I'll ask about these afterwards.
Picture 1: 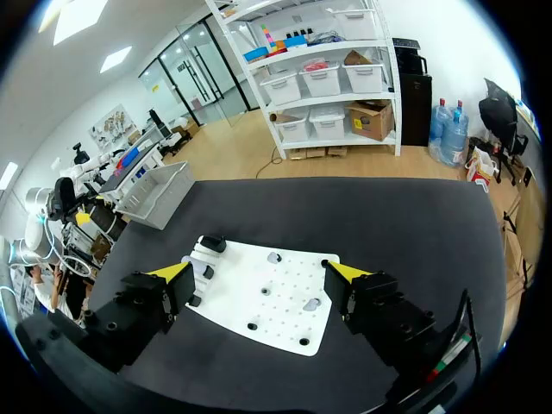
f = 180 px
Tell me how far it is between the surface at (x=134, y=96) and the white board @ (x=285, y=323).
5.53 m
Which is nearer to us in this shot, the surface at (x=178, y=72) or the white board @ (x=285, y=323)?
The white board @ (x=285, y=323)
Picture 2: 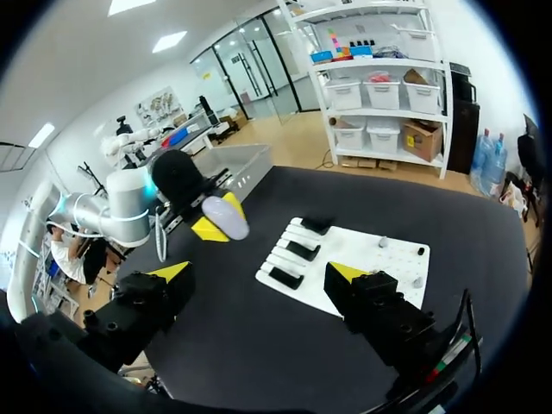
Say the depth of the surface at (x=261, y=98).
3.77 m
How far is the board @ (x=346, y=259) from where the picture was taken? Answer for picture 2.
0.28 m
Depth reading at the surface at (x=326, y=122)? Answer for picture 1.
1.37 m
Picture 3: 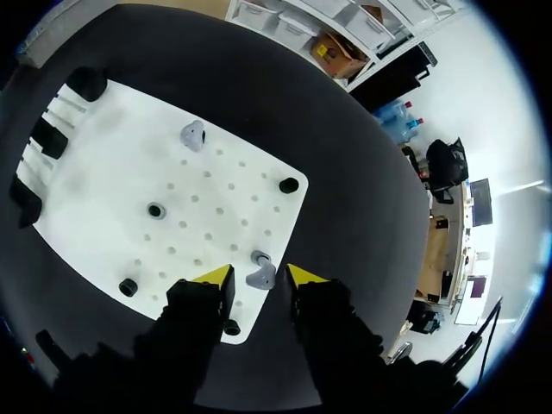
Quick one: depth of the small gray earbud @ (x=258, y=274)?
0.10 m
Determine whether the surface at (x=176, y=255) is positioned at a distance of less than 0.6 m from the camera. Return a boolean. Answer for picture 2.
True
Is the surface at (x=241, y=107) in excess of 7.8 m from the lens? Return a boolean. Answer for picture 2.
False
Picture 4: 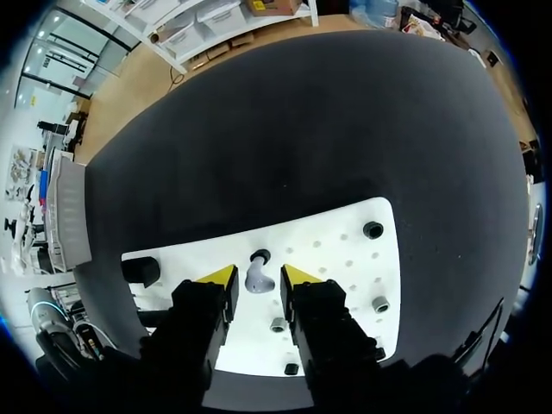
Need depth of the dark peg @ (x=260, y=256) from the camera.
0.12 m
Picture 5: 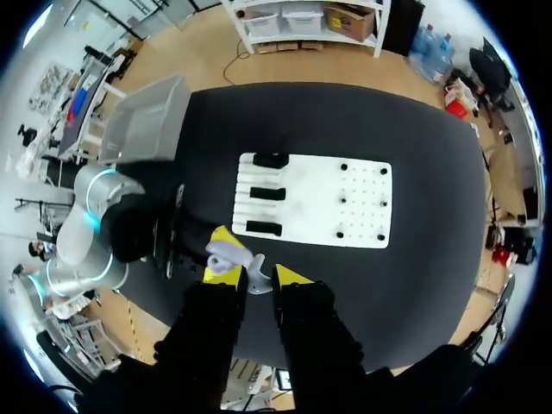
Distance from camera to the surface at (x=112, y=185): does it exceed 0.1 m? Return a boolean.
True
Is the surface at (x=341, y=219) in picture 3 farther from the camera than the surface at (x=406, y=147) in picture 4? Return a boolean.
True
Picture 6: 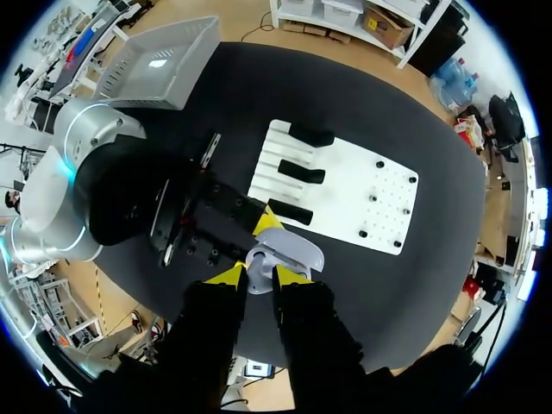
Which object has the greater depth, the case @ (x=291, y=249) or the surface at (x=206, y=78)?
The surface at (x=206, y=78)
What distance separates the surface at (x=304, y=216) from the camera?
0.24 m
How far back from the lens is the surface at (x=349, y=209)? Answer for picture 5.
0.30 m
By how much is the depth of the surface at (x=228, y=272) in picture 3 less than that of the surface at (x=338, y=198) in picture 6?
0.17 m
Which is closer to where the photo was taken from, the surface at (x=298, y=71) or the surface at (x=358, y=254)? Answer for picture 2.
The surface at (x=358, y=254)
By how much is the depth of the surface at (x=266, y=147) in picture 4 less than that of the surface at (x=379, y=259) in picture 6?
0.13 m
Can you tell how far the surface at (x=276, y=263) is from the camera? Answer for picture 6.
0.12 m
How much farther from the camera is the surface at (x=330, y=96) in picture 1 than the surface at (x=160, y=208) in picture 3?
1.06 m
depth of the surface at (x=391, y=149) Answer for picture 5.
0.29 m
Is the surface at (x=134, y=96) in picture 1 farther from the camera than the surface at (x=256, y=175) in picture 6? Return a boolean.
True
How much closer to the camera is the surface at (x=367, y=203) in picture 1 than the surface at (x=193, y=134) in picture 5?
0.10 m
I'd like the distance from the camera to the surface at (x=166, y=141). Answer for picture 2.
2.00 m
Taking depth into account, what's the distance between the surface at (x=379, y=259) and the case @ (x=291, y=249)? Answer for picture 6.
0.26 m
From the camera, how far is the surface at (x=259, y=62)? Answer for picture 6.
0.30 m
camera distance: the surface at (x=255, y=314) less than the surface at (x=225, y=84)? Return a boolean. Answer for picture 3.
True
